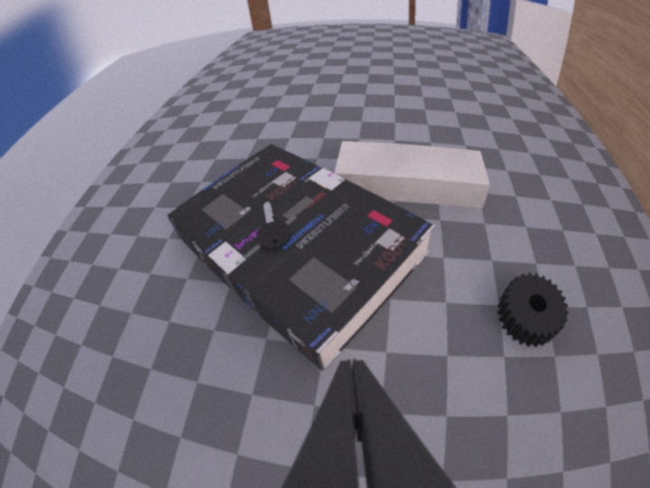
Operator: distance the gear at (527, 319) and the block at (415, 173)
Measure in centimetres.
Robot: Looks like 16.0 centimetres.
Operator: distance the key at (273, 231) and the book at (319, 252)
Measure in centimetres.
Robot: Looks like 4.1 centimetres.
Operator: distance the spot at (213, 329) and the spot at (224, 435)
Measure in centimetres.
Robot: Looks like 8.3 centimetres.
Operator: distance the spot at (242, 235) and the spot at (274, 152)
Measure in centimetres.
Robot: Looks like 11.3 centimetres.
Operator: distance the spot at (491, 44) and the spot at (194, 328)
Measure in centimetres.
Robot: Looks like 84.2 centimetres.
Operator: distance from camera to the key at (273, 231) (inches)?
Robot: Around 10.1 inches.
